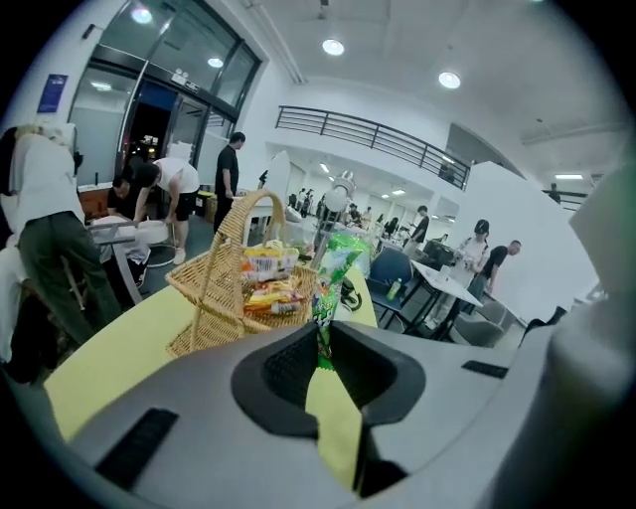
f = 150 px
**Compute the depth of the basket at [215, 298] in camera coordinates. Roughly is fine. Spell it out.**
sixteen centimetres

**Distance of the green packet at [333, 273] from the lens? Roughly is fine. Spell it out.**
twelve centimetres

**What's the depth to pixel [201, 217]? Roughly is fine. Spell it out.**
two hundred ninety-one centimetres

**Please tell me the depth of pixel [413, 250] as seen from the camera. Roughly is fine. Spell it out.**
three hundred sixty-seven centimetres

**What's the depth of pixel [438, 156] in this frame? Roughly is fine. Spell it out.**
three hundred thirty-two centimetres

